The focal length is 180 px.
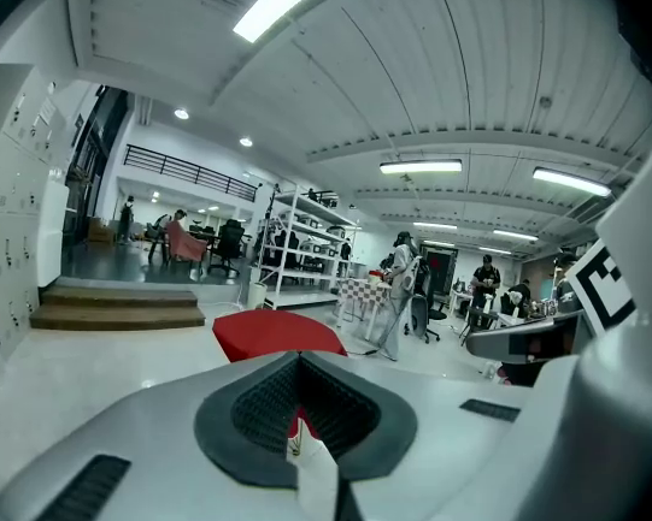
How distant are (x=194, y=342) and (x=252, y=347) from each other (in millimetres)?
1278

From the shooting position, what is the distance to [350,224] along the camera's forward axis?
3803 mm

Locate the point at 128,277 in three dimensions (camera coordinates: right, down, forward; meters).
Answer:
(-2.362, 0.192, 1.420)

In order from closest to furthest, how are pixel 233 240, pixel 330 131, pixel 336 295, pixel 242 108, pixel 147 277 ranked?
pixel 147 277
pixel 242 108
pixel 330 131
pixel 233 240
pixel 336 295

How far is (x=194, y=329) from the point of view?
4.820ft

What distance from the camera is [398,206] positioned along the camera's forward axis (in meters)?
4.982

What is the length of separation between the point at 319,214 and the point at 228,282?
2064 millimetres

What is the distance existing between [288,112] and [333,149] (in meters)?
0.994

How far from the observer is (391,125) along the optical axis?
2.037 meters

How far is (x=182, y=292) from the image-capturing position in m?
1.784

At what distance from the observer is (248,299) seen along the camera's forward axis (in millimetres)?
2502

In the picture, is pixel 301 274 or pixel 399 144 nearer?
pixel 399 144

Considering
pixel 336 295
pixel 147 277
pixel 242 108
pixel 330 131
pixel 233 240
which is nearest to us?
pixel 147 277

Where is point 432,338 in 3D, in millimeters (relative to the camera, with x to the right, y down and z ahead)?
(1827, 1295, 2791)

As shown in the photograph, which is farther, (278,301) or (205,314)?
(278,301)

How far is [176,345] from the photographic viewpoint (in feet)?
3.671

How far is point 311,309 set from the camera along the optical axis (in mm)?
3155

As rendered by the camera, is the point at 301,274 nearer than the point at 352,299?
No

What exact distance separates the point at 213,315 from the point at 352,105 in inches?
119.46

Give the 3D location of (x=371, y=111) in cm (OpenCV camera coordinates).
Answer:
(60.9, -178.9, 185.4)

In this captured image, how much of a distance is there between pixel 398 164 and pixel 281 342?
2705 mm

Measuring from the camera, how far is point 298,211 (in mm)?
2819

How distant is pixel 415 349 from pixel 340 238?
2.268 metres
